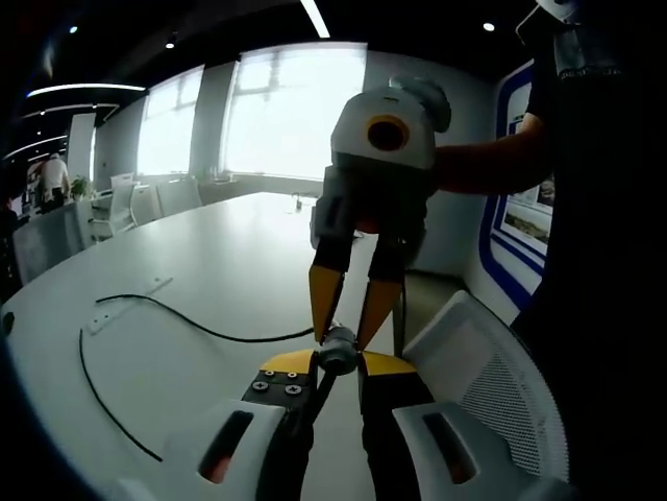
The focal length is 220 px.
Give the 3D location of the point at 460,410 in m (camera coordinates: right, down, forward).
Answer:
(0.042, 0.054, 0.051)

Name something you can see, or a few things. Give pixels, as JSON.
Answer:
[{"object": "white mesh chair", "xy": [490, 387]}]

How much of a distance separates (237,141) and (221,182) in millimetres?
636

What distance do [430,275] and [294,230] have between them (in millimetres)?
2004

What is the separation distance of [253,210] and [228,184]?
1412 mm

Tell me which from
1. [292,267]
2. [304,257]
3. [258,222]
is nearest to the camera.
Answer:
[292,267]

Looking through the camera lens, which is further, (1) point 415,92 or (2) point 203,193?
(2) point 203,193

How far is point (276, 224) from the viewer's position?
1059mm

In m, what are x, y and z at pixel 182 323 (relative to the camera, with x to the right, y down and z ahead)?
(-0.310, 0.141, 0.346)

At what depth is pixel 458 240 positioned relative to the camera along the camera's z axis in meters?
2.19

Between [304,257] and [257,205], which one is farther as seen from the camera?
[257,205]

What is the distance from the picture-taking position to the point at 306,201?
177.2 cm

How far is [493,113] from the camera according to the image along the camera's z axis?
154.3 centimetres

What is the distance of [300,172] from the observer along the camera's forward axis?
2.42 meters

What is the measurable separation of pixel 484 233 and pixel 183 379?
2334 mm

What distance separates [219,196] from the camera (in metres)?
2.26

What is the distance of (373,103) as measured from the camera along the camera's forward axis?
0.379ft

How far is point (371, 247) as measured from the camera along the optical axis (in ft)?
3.02
